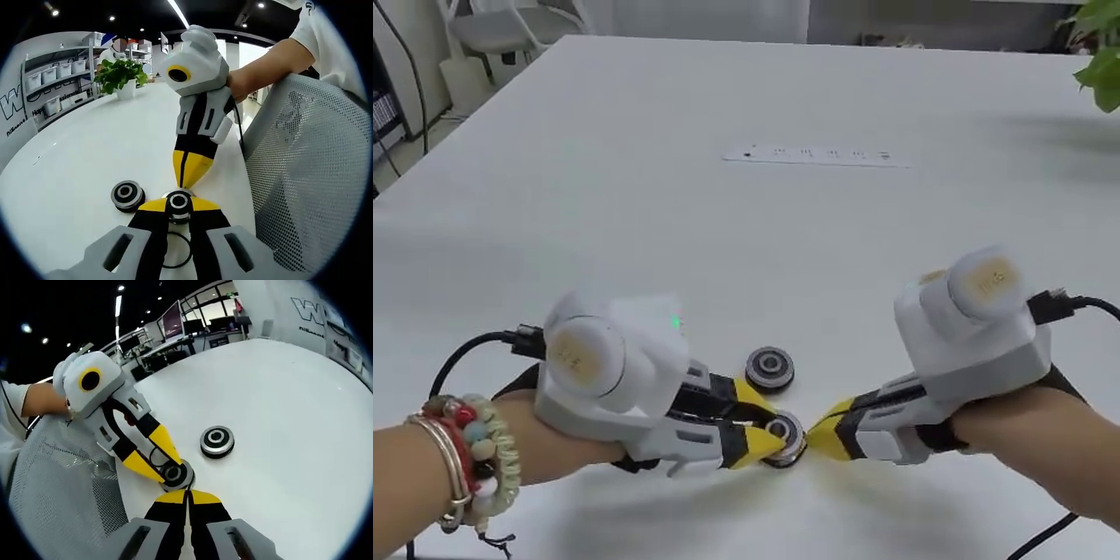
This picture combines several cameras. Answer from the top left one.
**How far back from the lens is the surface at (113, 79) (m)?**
0.597 m

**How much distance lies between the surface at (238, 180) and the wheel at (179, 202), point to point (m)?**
0.096 m

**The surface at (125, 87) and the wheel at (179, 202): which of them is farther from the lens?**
The surface at (125, 87)

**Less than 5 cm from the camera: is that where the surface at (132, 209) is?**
No

